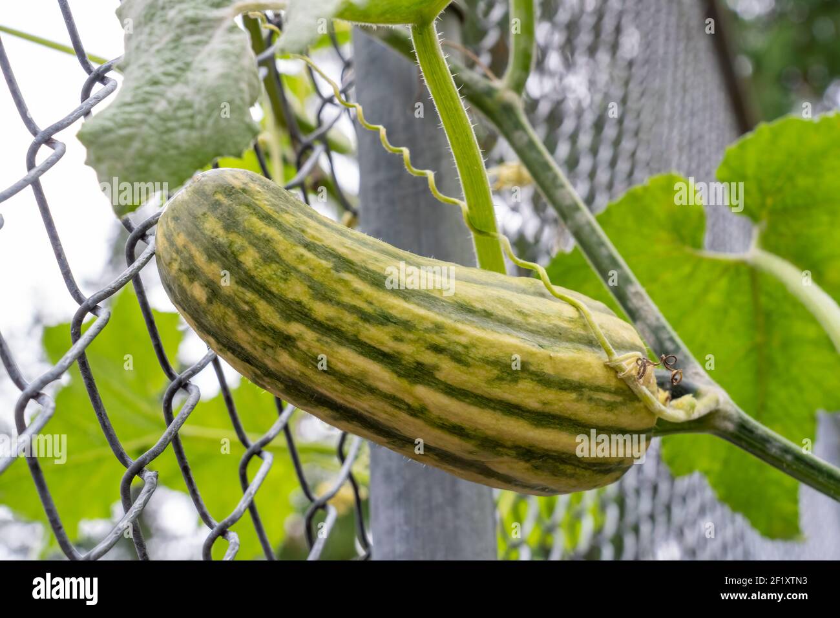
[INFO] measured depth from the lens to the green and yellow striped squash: 43.6 centimeters.
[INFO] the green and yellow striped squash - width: 7.5 centimeters.
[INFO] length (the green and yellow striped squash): 21.0 centimeters.
